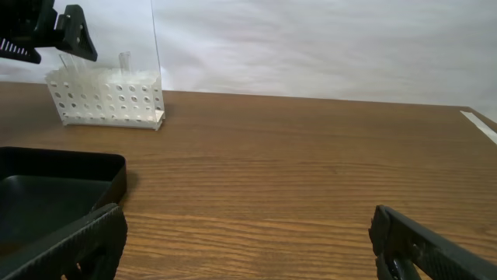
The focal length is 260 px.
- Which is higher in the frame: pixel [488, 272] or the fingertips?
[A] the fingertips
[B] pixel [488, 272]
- A
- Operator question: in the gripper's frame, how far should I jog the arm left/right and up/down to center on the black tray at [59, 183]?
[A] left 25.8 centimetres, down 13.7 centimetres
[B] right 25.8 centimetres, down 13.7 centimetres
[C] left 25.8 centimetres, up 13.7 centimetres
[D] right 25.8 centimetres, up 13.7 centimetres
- A
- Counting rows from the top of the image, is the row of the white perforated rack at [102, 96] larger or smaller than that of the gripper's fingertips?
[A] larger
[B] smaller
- B
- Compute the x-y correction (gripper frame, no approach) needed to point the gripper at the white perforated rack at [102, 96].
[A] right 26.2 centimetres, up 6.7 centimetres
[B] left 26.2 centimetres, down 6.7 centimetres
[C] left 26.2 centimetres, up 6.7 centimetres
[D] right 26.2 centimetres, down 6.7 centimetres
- B
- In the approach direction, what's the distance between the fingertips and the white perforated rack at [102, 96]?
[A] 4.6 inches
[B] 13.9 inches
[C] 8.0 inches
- B
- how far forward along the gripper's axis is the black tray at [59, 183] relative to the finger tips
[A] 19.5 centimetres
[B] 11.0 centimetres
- A
